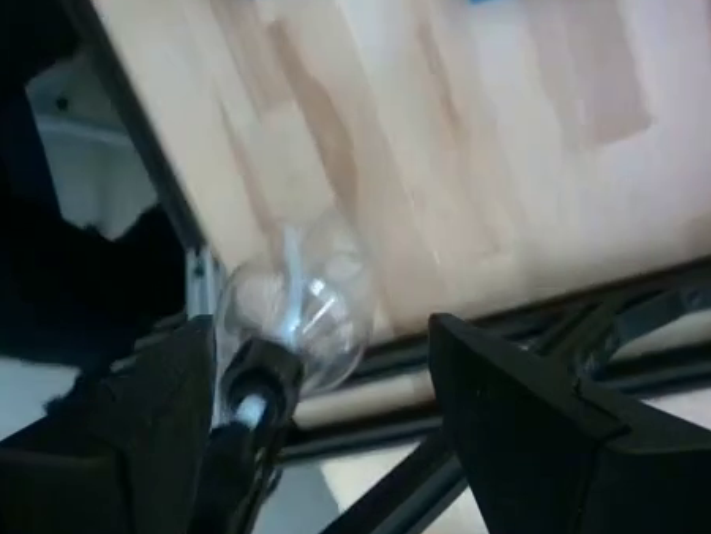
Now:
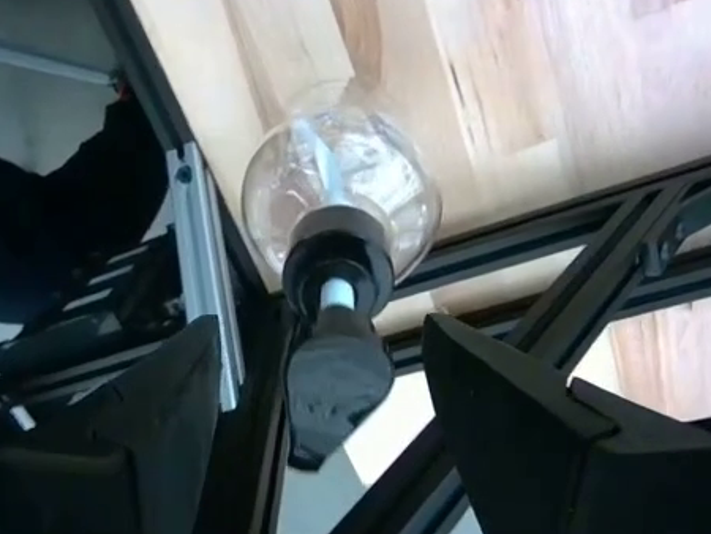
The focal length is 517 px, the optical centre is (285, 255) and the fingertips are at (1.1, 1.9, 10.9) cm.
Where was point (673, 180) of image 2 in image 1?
[614, 294]
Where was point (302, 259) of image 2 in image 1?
[233, 381]
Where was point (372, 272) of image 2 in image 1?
[281, 395]
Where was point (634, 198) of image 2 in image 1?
[575, 308]
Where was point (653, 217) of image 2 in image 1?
[586, 327]
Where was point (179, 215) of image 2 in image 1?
[193, 304]
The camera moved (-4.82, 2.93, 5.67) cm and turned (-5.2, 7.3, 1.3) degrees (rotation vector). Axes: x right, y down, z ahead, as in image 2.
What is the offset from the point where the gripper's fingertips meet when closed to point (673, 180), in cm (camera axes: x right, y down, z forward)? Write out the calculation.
Same point in image 1: (614, 294)
Lens distortion: small
Corrected for the turn = (614, 294) rotated by (5.2, -7.3, -1.3) degrees = (528, 240)
Parallax in x = 528 − 673 = -145 px
Pixels from centre = 528 − 285 = 243 px
Depth = (focal length × move right − pixels from centre × move ahead) ÷ parallax = (517 × (-4.82) − 243 × 5.67) ÷ (-145) = (-2491.94 − 1377.81) ÷ (-145) = -3869.75 ÷ (-145) = 26.7 cm
Right of the camera ≈ 20.4 cm
Down from the camera ≈ -3.9 cm
Offset = (right, down, depth) − fingertips = (20.4, -3.9, 26.7) − (1.1, 1.9, 10.9) = (19.3, -5.8, 15.8) cm
Would the fingertips close on that exact spot? no
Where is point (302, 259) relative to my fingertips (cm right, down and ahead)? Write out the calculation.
Same point in image 1: (233, 381)
Lens distortion: small
Corrected for the turn = (233, 381) rotated by (5.2, -7.3, -1.3) degrees = (169, 336)
Parallax in x = 169 − 302 = -133 px
Pixels from centre = 169 − 285 = -116 px
Depth = (focal length × move right − pixels from centre × move ahead) ÷ parallax = (517 × (-4.82) − (-116) × 5.67) ÷ (-133) = (-2491.94 − (-657.72)) ÷ (-133) = -1834.22 ÷ (-133) = 13.8 cm
Right of the camera = (x − centre x) × depth ÷ focal length = (302 − 285) × 13.8 ÷ 517 = 0.5 cm
Down from the camera = (y − centre y) × depth ÷ focal length = (259 − 255) × 13.8 ÷ 517 = 0.1 cm
Offset = (right, down, depth) − fingertips = (0.5, 0.1, 13.8) − (1.1, 1.9, 10.9) = (-0.6, -1.8, 2.9) cm
Would the fingertips close on that exact spot? no
